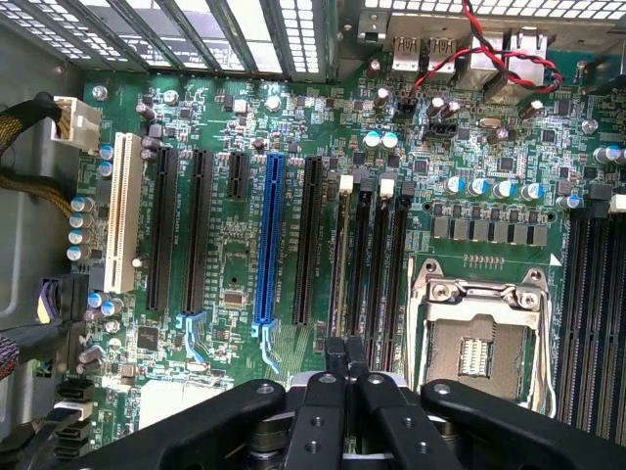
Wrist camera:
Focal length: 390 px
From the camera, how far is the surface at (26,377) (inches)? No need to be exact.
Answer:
roughly 8 inches
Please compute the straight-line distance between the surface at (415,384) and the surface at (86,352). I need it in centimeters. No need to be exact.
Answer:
roughly 18 centimeters
